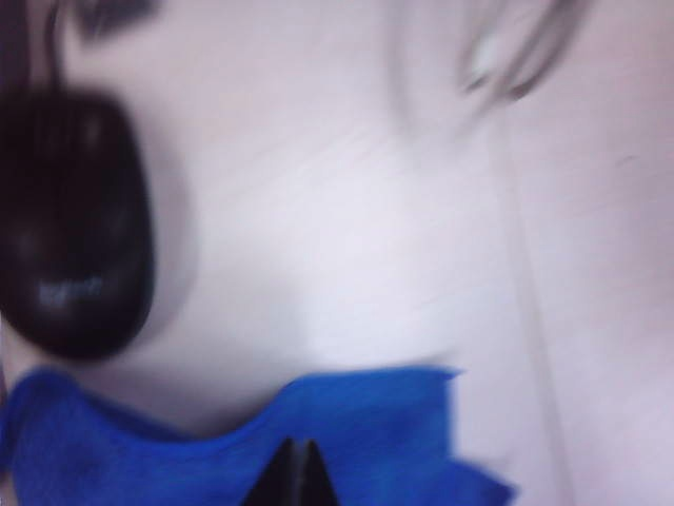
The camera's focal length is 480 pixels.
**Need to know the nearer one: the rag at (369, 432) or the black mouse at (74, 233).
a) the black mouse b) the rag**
a)

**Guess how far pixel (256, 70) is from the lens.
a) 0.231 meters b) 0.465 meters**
a)

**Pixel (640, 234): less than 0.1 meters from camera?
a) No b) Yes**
a)

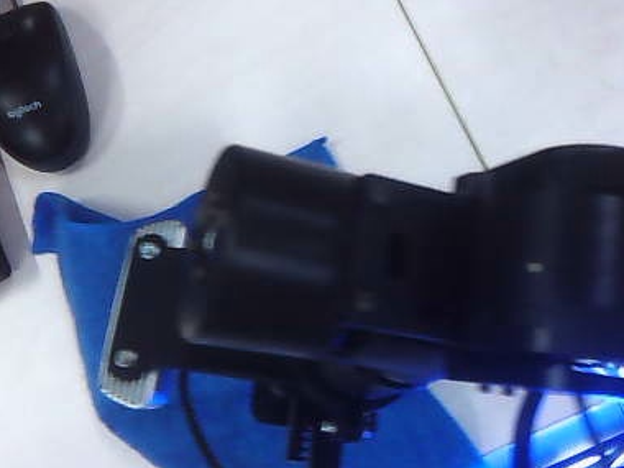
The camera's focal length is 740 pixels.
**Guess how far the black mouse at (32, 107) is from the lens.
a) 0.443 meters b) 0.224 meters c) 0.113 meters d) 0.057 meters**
a)

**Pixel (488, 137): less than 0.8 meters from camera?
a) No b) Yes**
b)

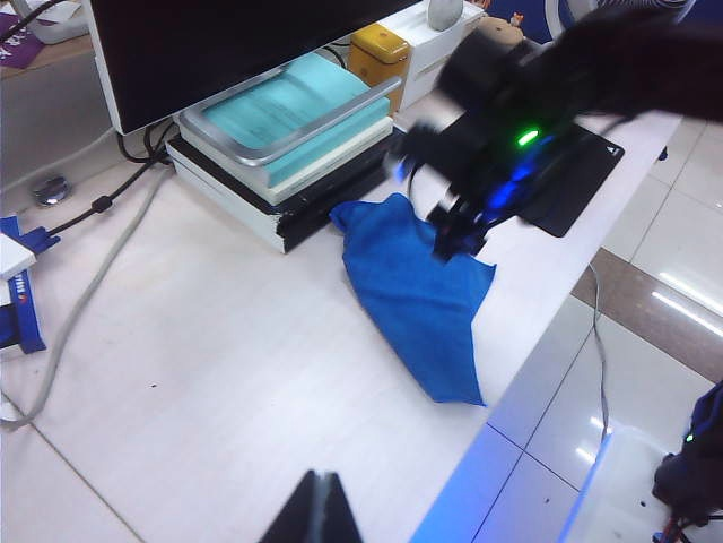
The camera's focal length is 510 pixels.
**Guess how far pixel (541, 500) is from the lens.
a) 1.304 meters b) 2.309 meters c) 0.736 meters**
a)

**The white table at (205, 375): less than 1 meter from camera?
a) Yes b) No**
a)

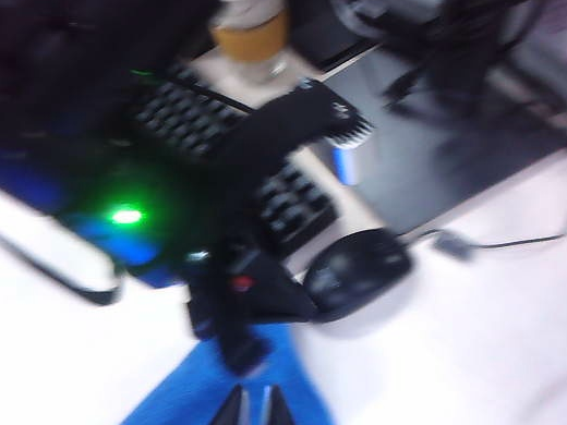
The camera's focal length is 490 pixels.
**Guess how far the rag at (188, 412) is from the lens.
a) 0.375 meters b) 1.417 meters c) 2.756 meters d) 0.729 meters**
a)

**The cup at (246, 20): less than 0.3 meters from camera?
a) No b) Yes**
a)

